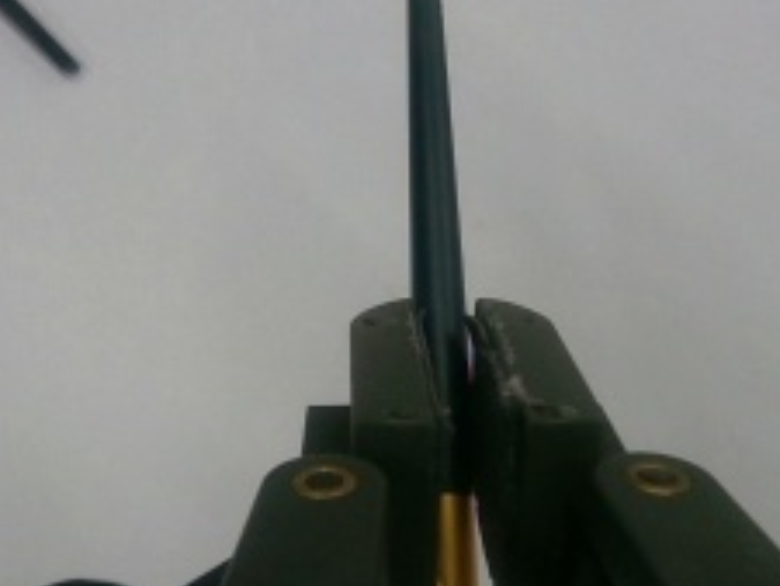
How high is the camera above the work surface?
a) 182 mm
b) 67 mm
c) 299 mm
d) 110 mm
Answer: a
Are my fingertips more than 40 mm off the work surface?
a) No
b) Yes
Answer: b
